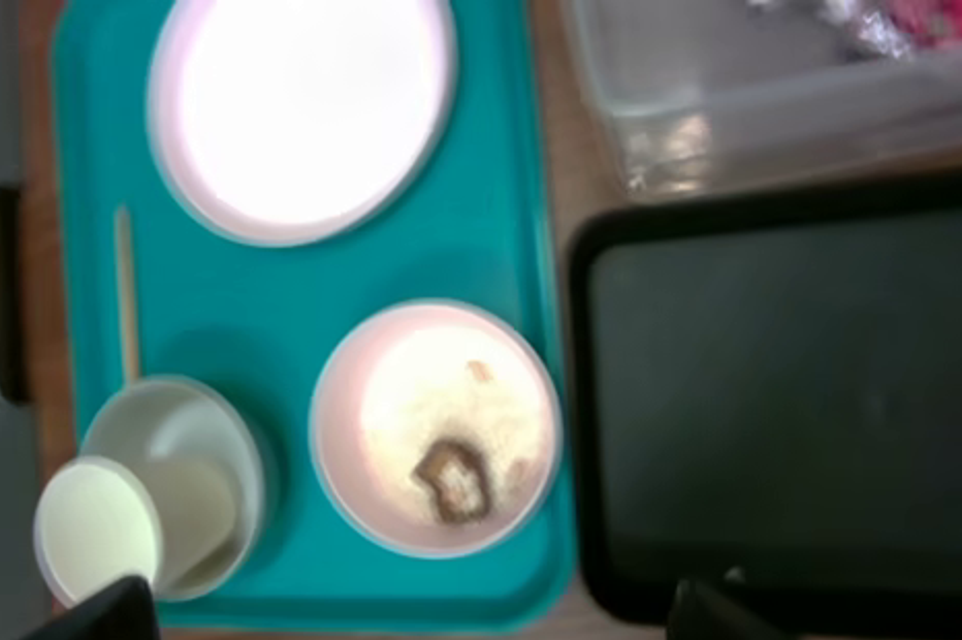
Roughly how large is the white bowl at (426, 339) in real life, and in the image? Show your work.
Physical size ≈ 12.4 cm
Opposite edges: (435, 302), (435, 556)
Size in the image = 556 − 302 = 254 px
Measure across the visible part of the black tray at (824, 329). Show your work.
Physical size ≈ 19.6 cm
Opposite edges: (822, 188), (822, 630)
Size in the image = 630 − 188 = 442 px
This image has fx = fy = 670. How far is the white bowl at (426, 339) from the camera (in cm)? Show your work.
Distance = focal length × physical size ÷ size in the image = 670 × 12.4 ÷ 254 = 32.7 cm
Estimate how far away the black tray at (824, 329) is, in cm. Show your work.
Distance = focal length × physical size ÷ size in the image = 670 × 19.6 ÷ 442 = 29.7 cm
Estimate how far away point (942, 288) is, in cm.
29.1
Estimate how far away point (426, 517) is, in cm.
34.0
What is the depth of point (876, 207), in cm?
29.9
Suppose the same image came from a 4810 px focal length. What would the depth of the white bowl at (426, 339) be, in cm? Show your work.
Distance = focal length × physical size ÷ size in the image = 4810 × 12.4 ÷ 254 = 234.8 cm
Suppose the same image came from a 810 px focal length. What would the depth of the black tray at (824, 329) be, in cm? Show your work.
Distance = focal length × physical size ÷ size in the image = 810 × 19.6 ÷ 442 = 35.9 cm
